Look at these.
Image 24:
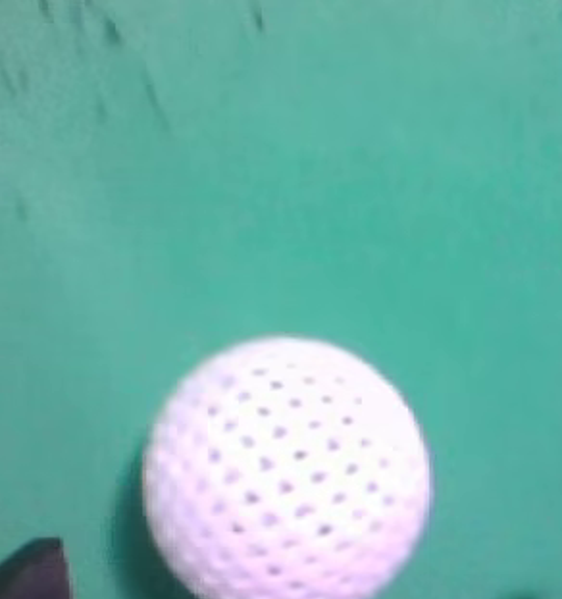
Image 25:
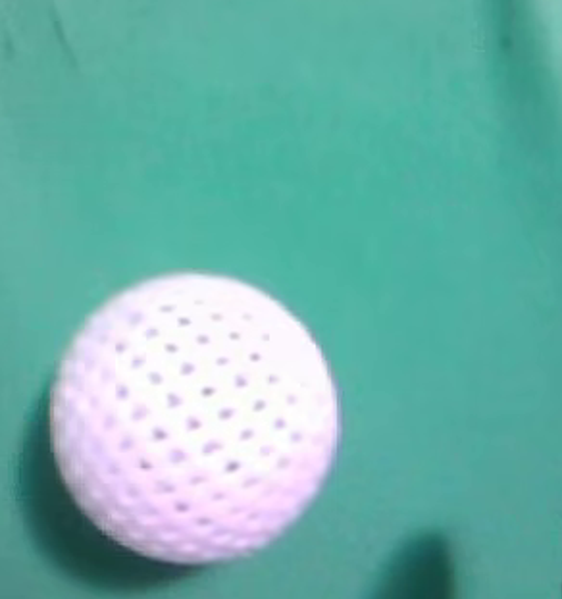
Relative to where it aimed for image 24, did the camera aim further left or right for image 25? Right.
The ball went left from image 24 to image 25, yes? Yes.
